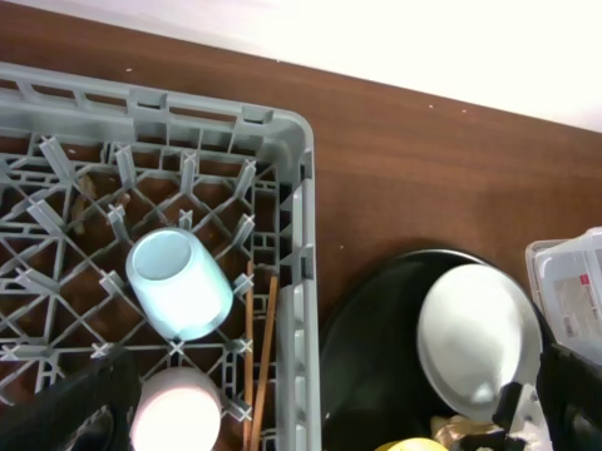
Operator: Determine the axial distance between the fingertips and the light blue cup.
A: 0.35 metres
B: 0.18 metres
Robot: B
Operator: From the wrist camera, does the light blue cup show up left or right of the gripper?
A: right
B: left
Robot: B
